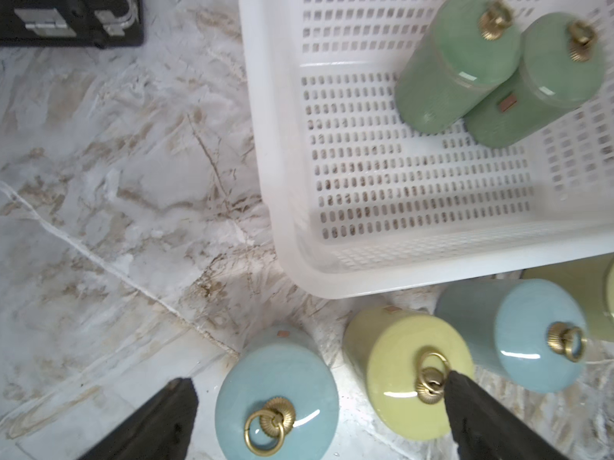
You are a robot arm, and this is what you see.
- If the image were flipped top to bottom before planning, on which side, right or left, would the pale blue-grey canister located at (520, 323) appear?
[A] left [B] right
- [B]
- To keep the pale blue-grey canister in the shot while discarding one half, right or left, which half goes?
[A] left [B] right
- [A]
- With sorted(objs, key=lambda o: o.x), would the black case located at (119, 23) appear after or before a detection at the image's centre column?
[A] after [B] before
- [B]
